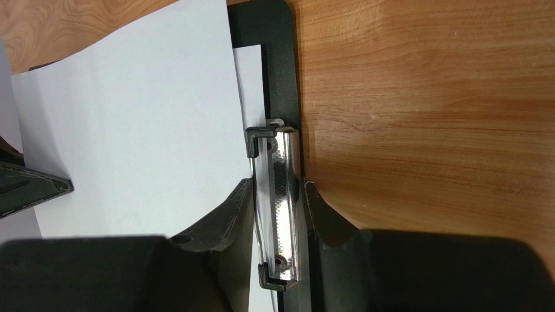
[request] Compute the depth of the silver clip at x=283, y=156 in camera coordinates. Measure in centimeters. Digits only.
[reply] 14.5
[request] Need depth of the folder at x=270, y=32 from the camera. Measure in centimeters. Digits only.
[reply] 14.6
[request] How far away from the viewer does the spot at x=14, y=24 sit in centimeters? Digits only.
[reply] 49.4
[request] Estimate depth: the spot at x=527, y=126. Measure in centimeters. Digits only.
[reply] 9.1
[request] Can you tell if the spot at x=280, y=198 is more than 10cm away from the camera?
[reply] Yes.
